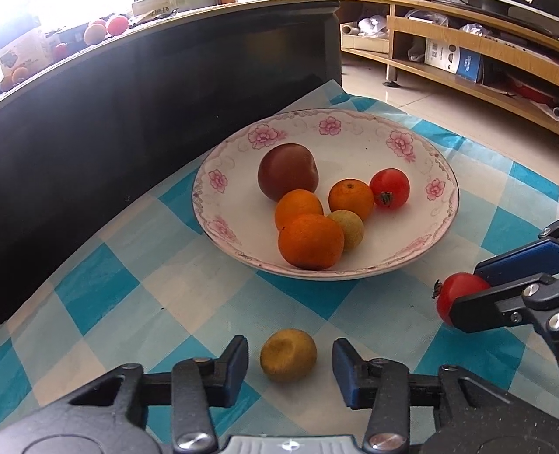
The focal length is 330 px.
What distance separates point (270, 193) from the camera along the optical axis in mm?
222

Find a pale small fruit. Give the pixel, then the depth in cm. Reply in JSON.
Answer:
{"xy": [348, 228], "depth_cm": 18.6}

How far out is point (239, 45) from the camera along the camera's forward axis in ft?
0.86

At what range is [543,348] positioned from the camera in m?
0.14

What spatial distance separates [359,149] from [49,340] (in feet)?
0.93

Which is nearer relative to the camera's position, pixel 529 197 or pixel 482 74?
pixel 529 197

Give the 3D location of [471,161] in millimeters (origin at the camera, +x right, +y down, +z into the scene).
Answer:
(181, -68, 267)

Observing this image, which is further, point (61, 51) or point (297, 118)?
point (61, 51)

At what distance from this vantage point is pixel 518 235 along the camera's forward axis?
201 mm

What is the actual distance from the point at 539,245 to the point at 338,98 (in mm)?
283

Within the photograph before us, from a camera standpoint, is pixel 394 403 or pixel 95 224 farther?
pixel 95 224

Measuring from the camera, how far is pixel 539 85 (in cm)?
78.5

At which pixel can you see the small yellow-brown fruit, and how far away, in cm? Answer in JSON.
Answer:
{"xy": [288, 355], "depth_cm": 14.5}

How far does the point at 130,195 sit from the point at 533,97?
1.24 meters

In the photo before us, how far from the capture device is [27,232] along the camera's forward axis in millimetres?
203

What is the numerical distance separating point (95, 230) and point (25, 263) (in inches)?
2.76

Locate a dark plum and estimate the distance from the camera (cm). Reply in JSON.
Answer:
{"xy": [288, 177], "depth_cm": 21.5}

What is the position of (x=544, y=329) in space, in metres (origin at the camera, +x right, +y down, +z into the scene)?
(0.087, 0.030, 0.076)

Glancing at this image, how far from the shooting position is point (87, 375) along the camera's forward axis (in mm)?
159

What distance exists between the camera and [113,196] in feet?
0.82
